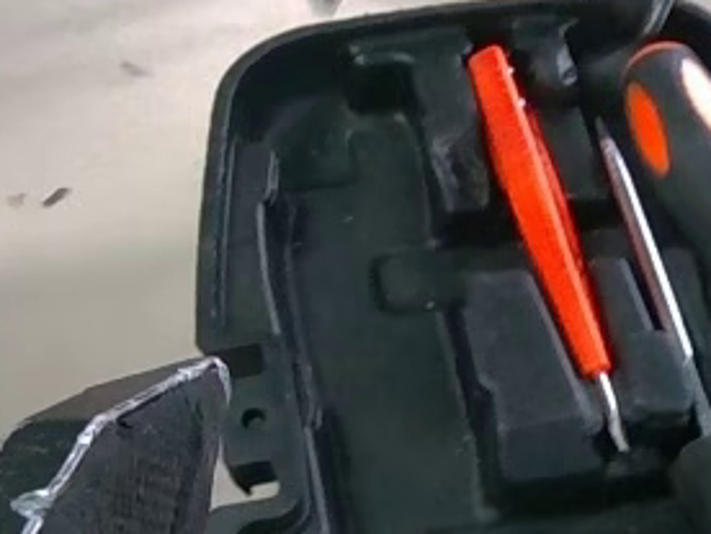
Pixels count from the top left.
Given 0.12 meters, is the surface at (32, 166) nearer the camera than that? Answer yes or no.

No.

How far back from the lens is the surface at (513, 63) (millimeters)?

266 millimeters.

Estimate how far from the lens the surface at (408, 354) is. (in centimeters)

22.4 centimeters.

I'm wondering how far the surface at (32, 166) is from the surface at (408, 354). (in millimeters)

123 millimeters.

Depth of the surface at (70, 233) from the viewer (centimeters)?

26.7 centimeters.

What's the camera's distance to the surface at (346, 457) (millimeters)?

209 millimeters.

